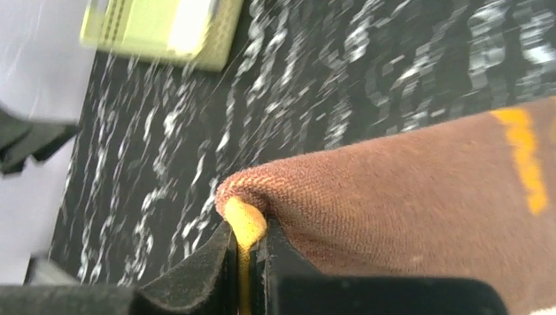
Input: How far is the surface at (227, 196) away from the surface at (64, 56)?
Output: 804 millimetres
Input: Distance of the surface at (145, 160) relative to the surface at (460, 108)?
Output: 525 millimetres
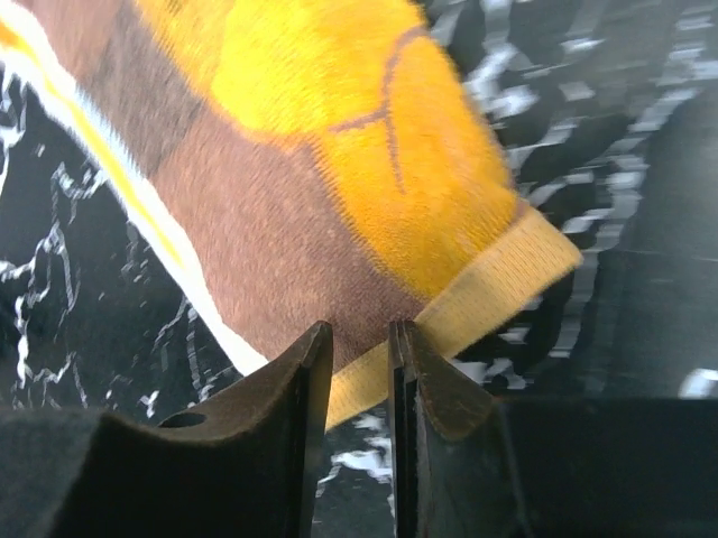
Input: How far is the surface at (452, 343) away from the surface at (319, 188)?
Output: 61 millimetres
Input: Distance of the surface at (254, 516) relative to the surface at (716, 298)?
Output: 113 millimetres
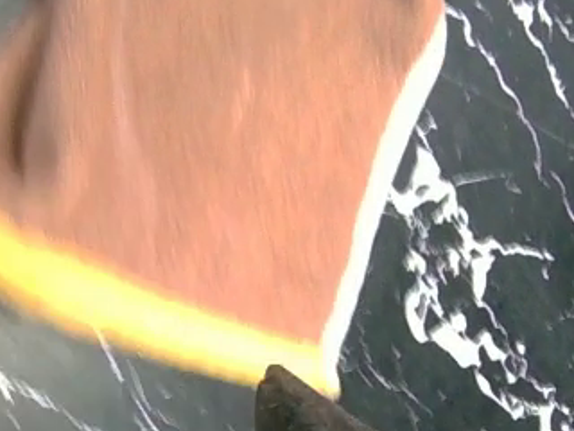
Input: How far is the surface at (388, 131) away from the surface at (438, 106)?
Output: 35 millimetres
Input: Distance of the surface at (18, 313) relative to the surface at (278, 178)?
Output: 100 millimetres
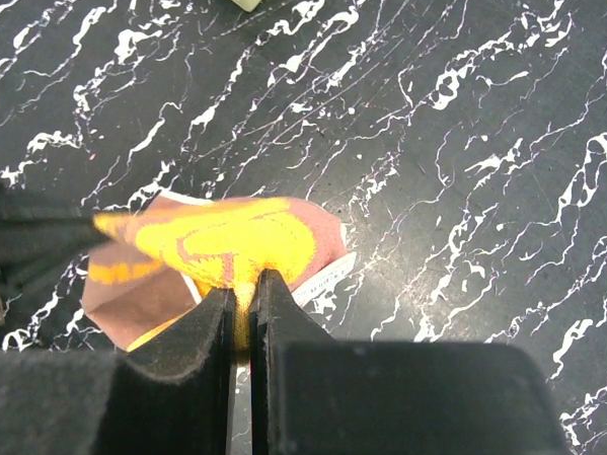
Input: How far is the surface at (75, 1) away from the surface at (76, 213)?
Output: 355 millimetres
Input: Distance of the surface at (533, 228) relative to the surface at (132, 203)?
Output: 413 millimetres
